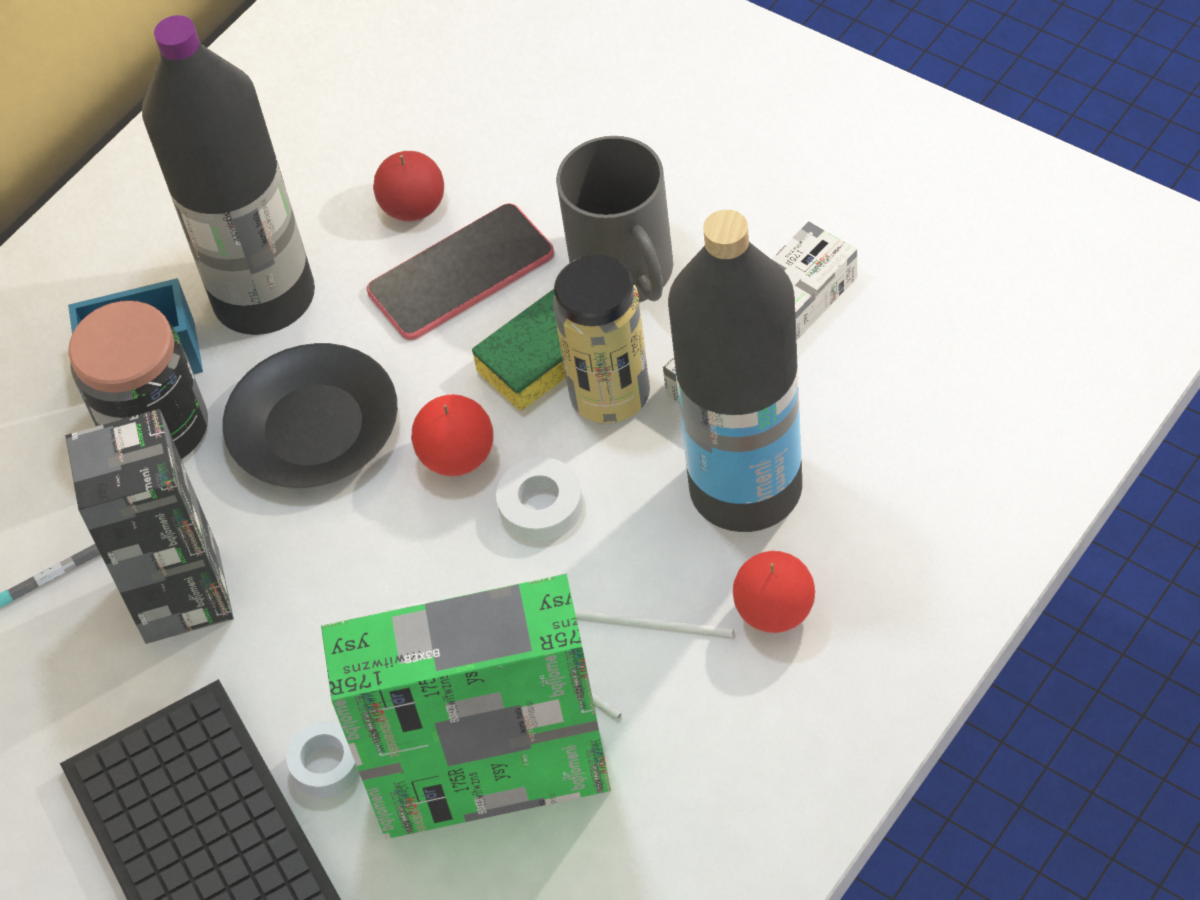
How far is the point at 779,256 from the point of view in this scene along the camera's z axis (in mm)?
1920

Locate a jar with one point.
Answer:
[137,371]

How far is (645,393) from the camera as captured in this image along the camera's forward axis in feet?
6.175

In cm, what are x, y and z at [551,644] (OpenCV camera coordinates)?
(-3.1, 12.6, 154.0)

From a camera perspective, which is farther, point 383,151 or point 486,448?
point 383,151

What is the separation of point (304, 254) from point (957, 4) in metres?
1.351

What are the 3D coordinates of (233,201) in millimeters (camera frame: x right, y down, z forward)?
(-282, -191, 1838)

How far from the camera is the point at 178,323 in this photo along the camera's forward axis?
1977mm

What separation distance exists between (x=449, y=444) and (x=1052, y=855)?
885 millimetres

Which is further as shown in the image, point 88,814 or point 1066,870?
point 1066,870

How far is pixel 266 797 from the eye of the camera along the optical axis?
1.711 metres

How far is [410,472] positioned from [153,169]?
1.357 feet

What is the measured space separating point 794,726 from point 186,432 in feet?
1.768

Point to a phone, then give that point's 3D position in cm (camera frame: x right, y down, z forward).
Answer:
(460, 271), at (-11.6, -14.8, 198.1)

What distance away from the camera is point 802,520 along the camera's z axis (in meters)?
1.822

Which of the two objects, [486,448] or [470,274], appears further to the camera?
[470,274]

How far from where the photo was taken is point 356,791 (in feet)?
5.664

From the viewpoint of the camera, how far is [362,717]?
155.6cm

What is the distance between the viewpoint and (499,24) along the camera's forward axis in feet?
7.053
